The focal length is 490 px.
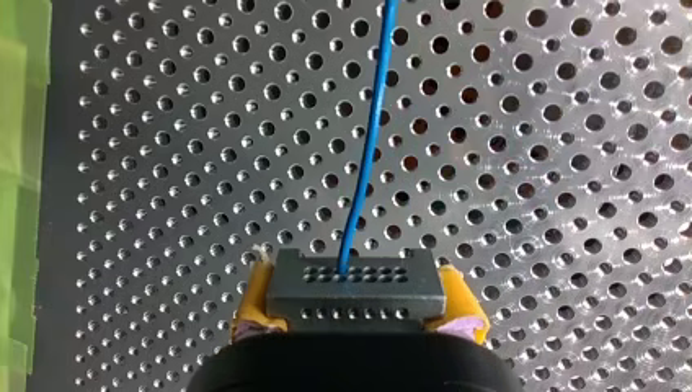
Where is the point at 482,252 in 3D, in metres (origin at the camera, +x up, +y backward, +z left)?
(-0.023, -0.267, -0.073)

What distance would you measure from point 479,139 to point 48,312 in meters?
0.306

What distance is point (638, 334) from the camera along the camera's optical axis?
0.872ft

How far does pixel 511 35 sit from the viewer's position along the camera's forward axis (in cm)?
23.6

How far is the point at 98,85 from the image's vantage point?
0.282 m

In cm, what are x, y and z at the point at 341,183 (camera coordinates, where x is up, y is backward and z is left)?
(1.4, -27.0, 0.3)

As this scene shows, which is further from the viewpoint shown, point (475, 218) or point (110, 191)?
point (110, 191)

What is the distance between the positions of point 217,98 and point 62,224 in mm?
137

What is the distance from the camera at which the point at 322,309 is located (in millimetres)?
115

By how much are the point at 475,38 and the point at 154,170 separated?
193mm

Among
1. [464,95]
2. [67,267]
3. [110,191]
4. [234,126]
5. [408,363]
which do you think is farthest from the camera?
[67,267]

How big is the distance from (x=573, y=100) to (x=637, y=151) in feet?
0.129

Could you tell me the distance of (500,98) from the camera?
0.242m

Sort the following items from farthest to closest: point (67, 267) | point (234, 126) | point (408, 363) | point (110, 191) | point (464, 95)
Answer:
1. point (67, 267)
2. point (110, 191)
3. point (234, 126)
4. point (464, 95)
5. point (408, 363)

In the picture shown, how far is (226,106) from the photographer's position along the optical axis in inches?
10.64

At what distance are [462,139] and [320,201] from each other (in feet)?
0.276

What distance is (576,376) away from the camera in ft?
0.914

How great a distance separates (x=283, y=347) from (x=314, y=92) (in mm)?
195

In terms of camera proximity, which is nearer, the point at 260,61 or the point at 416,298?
the point at 416,298

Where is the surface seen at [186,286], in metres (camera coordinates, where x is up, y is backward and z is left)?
(-0.048, -0.310, 0.101)

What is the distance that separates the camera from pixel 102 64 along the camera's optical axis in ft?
0.907

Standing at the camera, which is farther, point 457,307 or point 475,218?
point 475,218

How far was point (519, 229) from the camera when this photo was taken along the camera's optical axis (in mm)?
261
